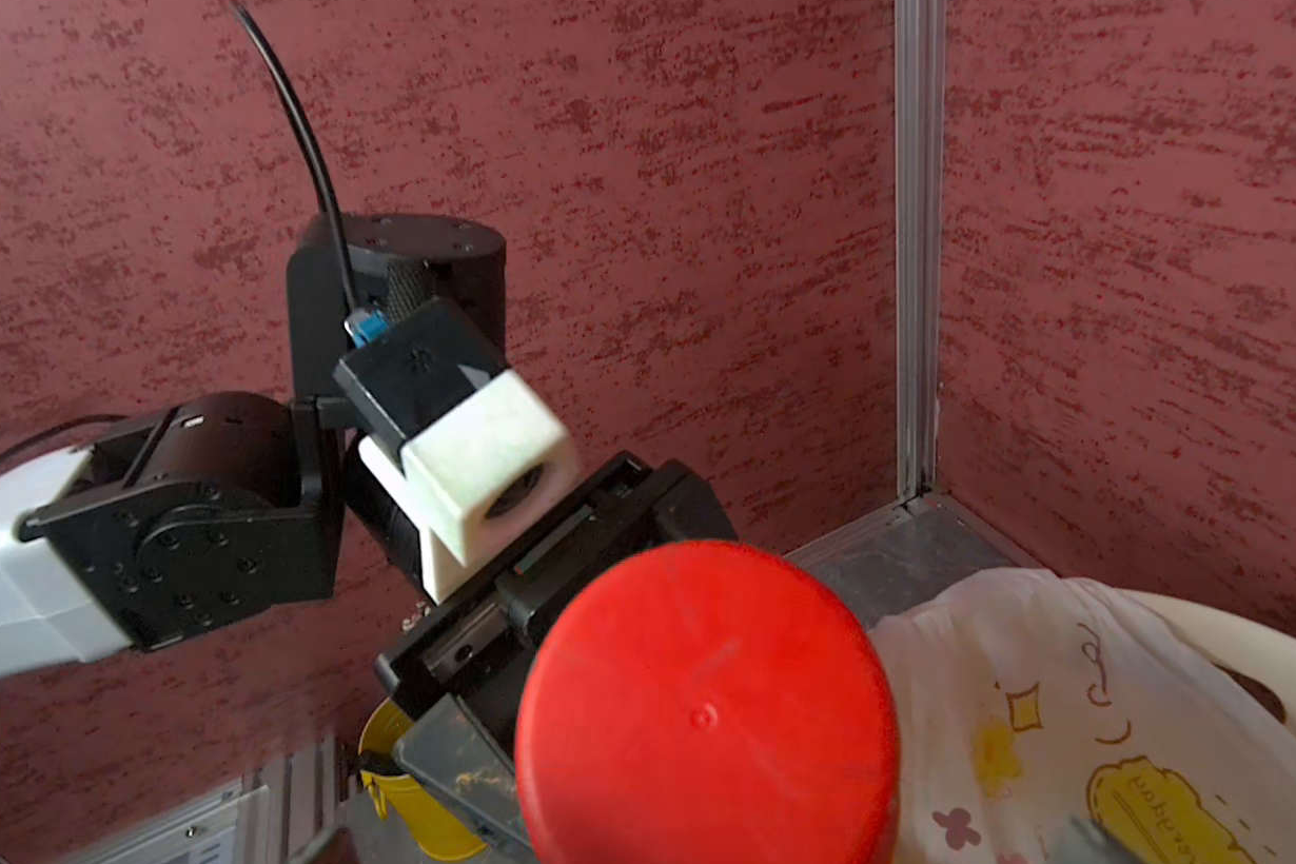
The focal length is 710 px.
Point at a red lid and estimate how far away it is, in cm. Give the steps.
Pixel: (705, 751)
Endpoints: (516, 770), (897, 770)
Apparent size = 897 - 516 = 381 px
True size ≈ 6.1 cm
Depth = focal length × true size / apparent size = 710 × 6.1 / 381 = 11.4 cm
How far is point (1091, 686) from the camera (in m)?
0.334
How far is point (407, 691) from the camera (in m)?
0.201
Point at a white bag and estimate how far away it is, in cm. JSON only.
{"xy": [1063, 715], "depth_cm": 33.6}
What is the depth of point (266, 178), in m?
0.503
